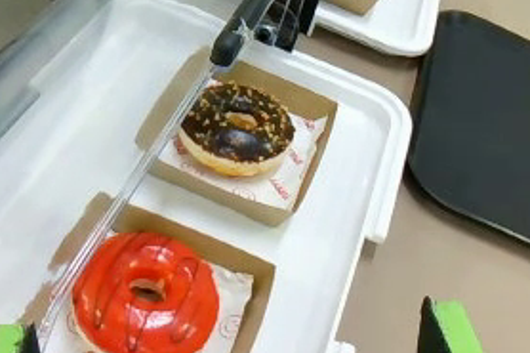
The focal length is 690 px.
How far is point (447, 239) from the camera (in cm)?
53.6
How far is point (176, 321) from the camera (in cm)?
40.5
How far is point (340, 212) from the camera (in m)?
0.533
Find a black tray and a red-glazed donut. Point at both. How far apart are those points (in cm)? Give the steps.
Black tray: at (523, 149), depth ≈ 63.6 cm
Red-glazed donut: at (145, 296), depth ≈ 42.5 cm
Difference across the image ≈ 37.6 cm
Depth difference = 63.6 - 42.5 = 21.1 cm
Total distance = √(difference across the image² + depth difference²) = √(37.6² + 21.1²) = 43.1 cm
